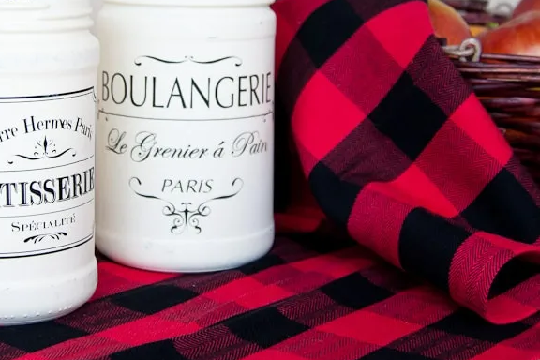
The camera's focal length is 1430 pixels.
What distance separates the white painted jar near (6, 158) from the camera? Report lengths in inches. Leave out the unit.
27.6

